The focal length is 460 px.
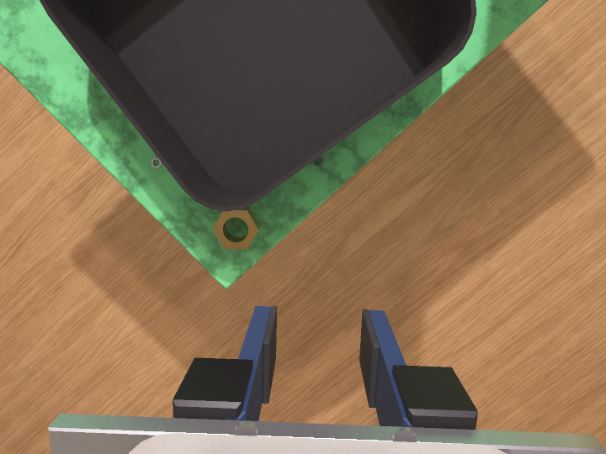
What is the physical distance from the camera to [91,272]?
114.9 centimetres

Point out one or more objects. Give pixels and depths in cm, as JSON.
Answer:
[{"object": "nut", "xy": [231, 240], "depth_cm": 45.1}, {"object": "bin", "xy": [257, 76], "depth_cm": 43.0}]

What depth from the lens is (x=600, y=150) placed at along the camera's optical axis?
1.07 m

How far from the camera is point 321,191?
1.492 ft

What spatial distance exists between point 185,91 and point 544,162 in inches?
36.47

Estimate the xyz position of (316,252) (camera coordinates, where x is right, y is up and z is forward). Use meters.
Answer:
(0.032, -0.063, 1.128)

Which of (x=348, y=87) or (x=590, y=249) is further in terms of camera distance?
(x=590, y=249)

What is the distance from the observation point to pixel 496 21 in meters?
0.42

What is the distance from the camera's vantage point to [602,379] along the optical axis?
3.890 ft

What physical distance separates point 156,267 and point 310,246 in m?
0.39

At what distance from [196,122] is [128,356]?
938 millimetres

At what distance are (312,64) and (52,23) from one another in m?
0.24

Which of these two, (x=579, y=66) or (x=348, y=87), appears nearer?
(x=348, y=87)

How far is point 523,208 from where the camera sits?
3.599 ft

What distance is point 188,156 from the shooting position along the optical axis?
0.42 metres

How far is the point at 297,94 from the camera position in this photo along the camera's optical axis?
433 millimetres

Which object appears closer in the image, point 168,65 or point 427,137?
point 168,65

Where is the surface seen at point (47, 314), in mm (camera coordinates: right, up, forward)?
(-649, -224, 1175)
